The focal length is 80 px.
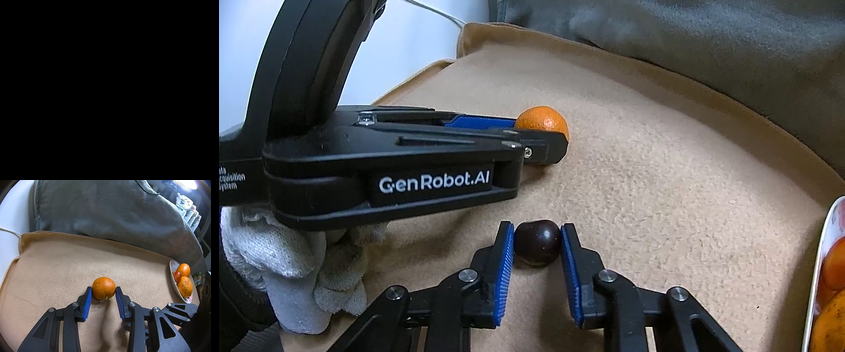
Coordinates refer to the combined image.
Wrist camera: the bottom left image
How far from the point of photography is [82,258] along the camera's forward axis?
0.533ft

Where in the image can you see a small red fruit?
[177,276]

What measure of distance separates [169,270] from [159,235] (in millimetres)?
145

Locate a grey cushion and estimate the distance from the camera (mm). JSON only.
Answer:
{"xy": [112, 209], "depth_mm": 133}

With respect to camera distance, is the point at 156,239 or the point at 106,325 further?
the point at 156,239

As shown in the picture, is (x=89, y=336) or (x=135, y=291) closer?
(x=89, y=336)

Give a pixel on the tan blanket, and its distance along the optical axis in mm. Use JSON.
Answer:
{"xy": [59, 266], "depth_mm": 139}

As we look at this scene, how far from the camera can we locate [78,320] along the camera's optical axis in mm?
65

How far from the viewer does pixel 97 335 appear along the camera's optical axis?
0.089m

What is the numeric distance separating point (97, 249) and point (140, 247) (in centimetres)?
12.4

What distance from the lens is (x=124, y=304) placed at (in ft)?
0.260

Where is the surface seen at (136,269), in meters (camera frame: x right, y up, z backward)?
(0.077, -0.003, -0.183)

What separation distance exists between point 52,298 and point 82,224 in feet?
0.540

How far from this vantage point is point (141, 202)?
116 mm

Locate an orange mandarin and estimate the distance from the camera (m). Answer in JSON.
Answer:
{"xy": [103, 288], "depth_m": 0.108}

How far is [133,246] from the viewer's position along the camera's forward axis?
207 mm

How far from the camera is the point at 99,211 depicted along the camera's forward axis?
0.461 ft

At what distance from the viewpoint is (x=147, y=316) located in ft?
0.208

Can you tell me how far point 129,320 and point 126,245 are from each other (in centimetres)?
18.1

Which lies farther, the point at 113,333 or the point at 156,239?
the point at 156,239

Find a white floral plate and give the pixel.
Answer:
(174, 284)

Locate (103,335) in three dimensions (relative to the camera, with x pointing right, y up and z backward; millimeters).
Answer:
(-1, -102, -90)
